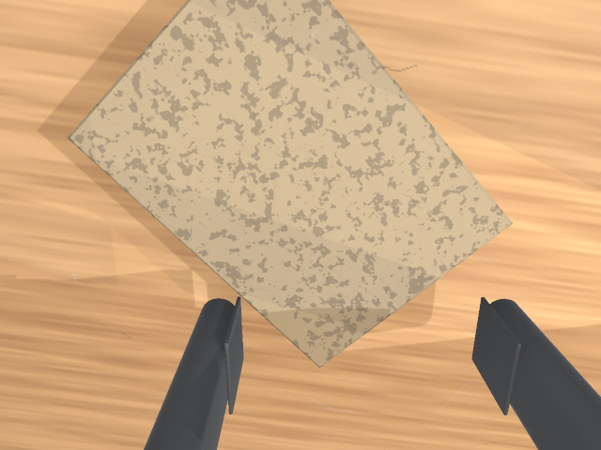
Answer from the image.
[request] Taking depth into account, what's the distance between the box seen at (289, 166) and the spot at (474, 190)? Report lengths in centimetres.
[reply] About 5.0 centimetres apart.
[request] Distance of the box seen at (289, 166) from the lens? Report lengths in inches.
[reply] Maybe 4.6 inches.
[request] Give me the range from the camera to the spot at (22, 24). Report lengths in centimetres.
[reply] Depth: 12.9 centimetres.
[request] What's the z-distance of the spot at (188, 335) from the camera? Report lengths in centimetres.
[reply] The spot at (188, 335) sits about 16.5 centimetres away.
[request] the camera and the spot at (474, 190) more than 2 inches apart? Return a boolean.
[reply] True
